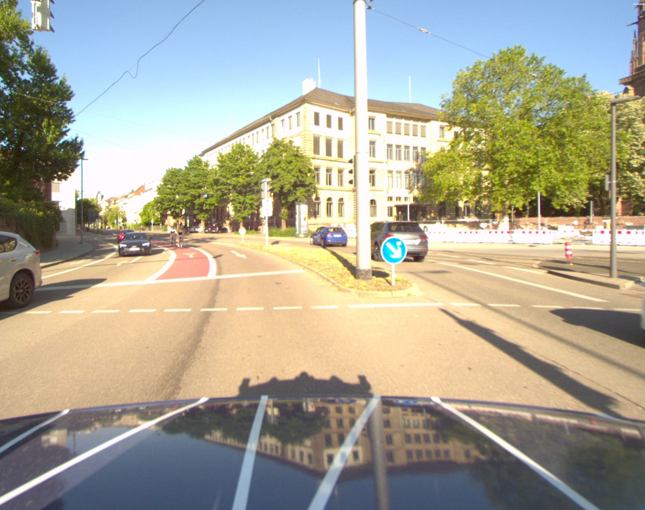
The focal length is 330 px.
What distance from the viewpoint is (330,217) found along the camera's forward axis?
5130cm

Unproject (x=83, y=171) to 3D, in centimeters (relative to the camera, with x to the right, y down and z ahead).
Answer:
(-2405, -820, 2912)

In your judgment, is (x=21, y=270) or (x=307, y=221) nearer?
(x=21, y=270)

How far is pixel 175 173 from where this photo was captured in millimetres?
71926

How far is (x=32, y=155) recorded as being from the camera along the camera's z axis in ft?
69.1

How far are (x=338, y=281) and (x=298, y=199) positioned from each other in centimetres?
3538

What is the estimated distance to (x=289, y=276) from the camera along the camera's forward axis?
10618 millimetres

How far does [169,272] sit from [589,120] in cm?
4125

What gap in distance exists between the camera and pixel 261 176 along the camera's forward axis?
128ft

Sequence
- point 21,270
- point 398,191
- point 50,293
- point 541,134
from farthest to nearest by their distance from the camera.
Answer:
point 398,191 > point 541,134 > point 50,293 > point 21,270

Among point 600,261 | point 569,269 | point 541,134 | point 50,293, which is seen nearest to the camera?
point 50,293

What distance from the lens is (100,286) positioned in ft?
30.0

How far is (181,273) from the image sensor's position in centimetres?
1182

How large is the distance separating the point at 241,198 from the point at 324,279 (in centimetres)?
4515

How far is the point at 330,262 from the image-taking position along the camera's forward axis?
42.3ft

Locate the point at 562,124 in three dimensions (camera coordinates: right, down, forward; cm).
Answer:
(2270, -1281, 3618)

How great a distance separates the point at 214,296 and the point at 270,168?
117 ft

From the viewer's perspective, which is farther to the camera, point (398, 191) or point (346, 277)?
point (398, 191)

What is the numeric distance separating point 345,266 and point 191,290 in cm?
540

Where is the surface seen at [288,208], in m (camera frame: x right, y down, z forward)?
(-4.79, -6.07, 42.54)

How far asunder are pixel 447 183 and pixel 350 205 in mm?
16624

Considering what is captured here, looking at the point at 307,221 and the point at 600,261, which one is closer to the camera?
the point at 600,261

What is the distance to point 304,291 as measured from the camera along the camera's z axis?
8353mm
